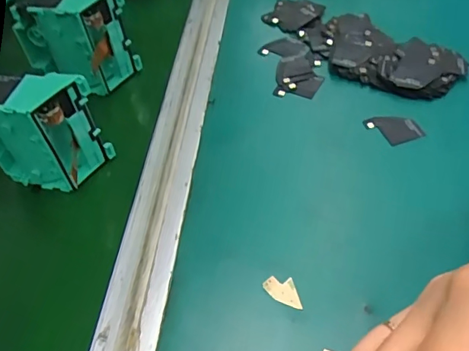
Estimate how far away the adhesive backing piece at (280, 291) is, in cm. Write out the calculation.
Opposite edges: (262, 286), (301, 304)
Physical span ≈ 2.6 cm
Span in pixels = sqrt((301 - 262)^2 + (304 - 286)^2) = 43 px
Focal length ≈ 460 px
Distance from the camera = focal length * physical span / span in pixels = 460 * 2.6 / 43 = 27.8 cm
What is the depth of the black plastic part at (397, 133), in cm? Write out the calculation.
Opposite edges: (365, 128), (421, 128)
Physical span ≈ 4.2 cm
Span in pixels = 421 - 365 = 56 px
Distance from the camera = focal length * physical span / span in pixels = 460 * 4.2 / 56 = 34.5 cm
